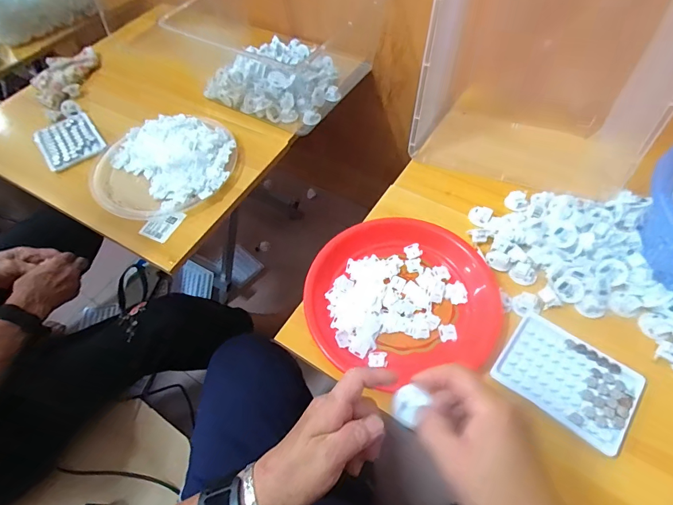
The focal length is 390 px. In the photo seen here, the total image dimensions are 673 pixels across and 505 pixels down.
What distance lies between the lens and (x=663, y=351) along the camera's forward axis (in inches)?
16.82

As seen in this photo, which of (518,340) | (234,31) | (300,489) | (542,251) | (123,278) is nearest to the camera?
(300,489)

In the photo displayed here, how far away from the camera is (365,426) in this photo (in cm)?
31.4

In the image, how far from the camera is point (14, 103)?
0.820m

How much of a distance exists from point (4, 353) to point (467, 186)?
0.685 metres

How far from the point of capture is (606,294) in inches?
18.68

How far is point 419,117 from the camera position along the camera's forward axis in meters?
0.582

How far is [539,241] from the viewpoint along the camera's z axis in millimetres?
511

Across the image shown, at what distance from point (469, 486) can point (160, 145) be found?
0.640 m

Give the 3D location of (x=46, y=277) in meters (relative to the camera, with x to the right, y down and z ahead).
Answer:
(-0.447, 0.038, 0.589)

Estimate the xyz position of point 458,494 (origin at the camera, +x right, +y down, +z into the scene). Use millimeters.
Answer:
(83, 165, 265)

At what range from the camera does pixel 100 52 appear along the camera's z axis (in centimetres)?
89.5

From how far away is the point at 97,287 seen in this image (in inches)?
41.60

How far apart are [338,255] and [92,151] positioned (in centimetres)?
51.6

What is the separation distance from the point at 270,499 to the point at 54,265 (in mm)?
537

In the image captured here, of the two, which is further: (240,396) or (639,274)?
(240,396)

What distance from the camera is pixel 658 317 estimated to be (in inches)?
17.65

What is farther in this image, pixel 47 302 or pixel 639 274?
pixel 47 302

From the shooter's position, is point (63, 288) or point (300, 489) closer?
point (300, 489)

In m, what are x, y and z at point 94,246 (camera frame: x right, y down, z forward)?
(-0.536, -0.014, 0.849)

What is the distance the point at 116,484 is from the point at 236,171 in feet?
1.675

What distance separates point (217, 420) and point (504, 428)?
0.447 meters

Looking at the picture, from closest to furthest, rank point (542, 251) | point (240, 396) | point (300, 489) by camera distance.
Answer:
point (300, 489) < point (542, 251) < point (240, 396)
